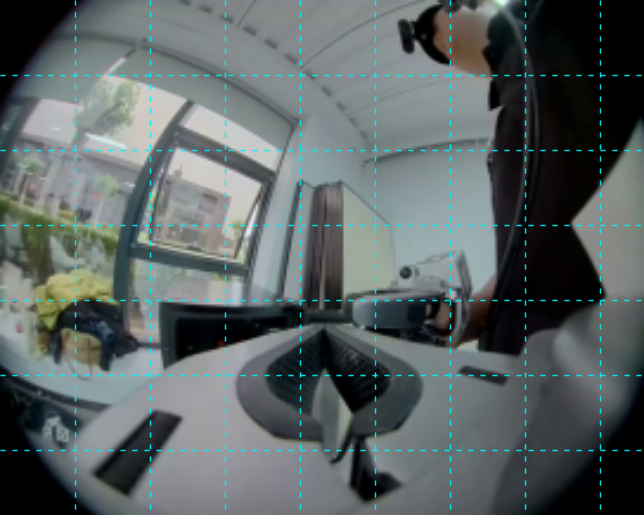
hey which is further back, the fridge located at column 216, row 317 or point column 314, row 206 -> point column 314, row 206
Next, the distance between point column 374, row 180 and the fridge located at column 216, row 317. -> approx. 1.993 m
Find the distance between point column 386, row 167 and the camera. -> approx. 1.635 m
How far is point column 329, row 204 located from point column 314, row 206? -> approx. 0.155 m
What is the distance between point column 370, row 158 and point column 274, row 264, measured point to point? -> approx. 1.777 m
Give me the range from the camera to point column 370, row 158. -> approx. 1.713 m
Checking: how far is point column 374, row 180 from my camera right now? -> approx. 1.716 m
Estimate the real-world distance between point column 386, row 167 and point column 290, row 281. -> approx. 1.742 m
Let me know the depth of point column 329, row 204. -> approx. 0.962 m
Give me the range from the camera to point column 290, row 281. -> approx. 0.954 m
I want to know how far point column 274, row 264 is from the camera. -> approx. 0.967 m
